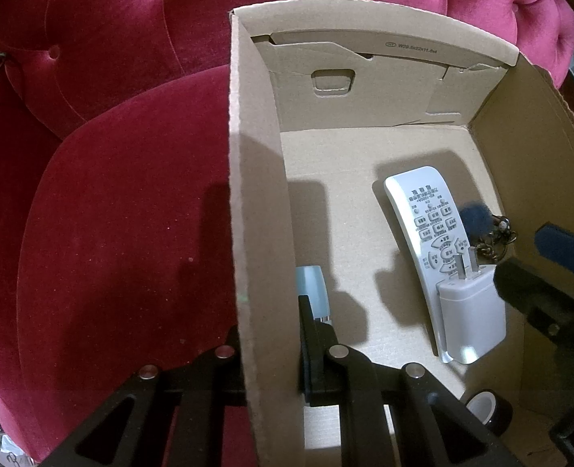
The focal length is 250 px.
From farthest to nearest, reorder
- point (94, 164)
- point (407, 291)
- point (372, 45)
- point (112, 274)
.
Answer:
1. point (94, 164)
2. point (112, 274)
3. point (407, 291)
4. point (372, 45)

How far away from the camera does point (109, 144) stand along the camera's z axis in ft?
0.753

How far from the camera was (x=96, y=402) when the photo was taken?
0.136 meters

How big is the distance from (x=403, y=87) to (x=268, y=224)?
0.162m

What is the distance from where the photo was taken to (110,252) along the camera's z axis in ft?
0.602

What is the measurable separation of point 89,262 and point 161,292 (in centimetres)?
9.6

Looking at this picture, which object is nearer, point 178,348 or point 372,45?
point 372,45

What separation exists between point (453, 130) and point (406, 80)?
0.296 feet

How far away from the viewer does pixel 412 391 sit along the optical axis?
56 mm

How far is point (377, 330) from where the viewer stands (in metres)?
0.148

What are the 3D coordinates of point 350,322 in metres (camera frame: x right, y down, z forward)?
(0.041, 0.058, 0.152)

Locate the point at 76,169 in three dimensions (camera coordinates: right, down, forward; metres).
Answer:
(-0.267, -0.084, 0.225)

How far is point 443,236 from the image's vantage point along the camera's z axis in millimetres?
140

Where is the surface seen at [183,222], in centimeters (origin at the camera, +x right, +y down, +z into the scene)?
(-8.2, -0.9, 18.6)

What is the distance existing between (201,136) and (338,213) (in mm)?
146

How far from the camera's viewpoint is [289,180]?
183mm

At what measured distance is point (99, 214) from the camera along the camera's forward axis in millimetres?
197

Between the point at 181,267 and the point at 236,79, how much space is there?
0.143 m

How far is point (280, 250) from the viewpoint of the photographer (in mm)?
81

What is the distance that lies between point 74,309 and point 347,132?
0.990 feet

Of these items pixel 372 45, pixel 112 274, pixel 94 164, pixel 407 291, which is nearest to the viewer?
pixel 372 45

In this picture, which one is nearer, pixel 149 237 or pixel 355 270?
pixel 355 270

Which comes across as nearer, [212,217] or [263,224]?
[263,224]
